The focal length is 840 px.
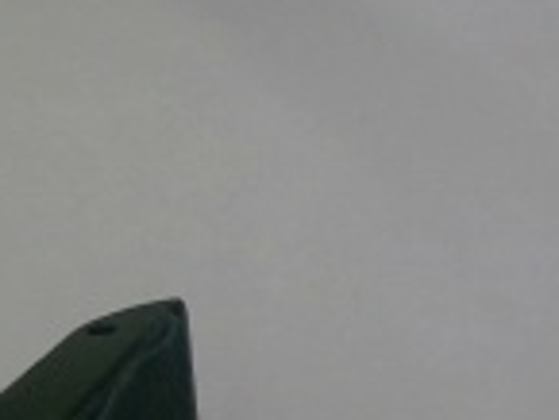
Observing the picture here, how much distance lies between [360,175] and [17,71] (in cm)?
8.7

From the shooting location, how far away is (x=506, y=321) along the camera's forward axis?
0.601ft

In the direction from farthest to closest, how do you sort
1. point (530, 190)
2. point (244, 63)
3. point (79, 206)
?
point (244, 63), point (530, 190), point (79, 206)

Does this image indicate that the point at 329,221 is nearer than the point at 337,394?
No

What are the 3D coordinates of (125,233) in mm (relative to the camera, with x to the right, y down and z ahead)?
(-31, 5, 188)

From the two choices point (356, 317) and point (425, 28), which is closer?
point (356, 317)

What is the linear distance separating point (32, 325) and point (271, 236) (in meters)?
0.05

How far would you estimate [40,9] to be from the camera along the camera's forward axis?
0.821 ft

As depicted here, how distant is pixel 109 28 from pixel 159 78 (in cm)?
2.5

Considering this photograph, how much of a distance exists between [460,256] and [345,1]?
12.0 centimetres

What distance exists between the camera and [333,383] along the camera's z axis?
16.4 cm

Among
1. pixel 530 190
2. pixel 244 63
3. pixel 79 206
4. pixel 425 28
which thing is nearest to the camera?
pixel 79 206

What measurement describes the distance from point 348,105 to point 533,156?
0.06 metres

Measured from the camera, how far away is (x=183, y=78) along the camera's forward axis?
0.774ft

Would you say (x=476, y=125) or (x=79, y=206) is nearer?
(x=79, y=206)

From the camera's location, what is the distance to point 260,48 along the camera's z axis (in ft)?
0.84

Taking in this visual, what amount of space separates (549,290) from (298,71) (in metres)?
0.10

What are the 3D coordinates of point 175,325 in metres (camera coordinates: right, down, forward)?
(-0.010, 0.012, 0.092)

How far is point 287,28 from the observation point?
0.872 feet

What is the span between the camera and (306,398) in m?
0.16

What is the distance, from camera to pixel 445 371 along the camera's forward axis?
0.17 meters

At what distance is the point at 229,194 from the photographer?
0.667 feet

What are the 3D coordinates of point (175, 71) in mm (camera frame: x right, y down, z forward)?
(-26, -36, 238)
